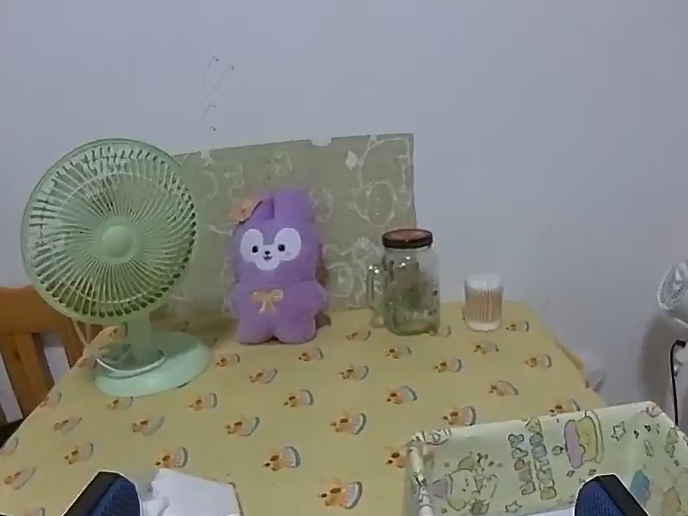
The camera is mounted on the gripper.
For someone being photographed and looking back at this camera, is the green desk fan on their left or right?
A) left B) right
B) right

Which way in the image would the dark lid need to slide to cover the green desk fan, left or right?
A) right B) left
B) left

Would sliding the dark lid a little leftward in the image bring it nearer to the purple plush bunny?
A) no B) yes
B) yes

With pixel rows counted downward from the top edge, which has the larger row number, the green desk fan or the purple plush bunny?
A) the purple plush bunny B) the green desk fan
A) the purple plush bunny

